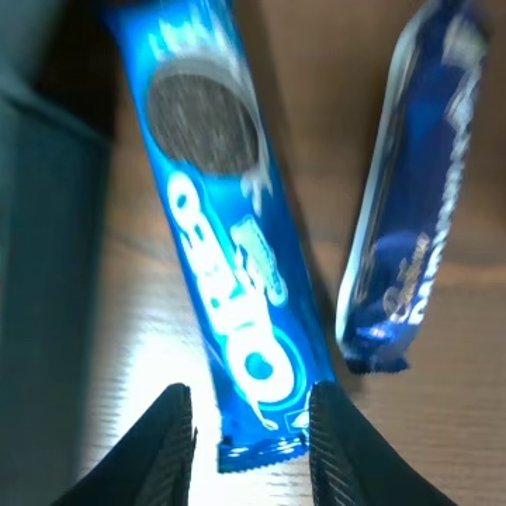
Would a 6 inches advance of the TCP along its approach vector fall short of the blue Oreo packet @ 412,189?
no
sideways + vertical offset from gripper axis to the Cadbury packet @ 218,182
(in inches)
Go 0.4 inches to the left and 1.1 inches up.
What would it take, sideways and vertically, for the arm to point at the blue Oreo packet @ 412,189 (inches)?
I'd say 2.4 inches to the right and 0.9 inches up.
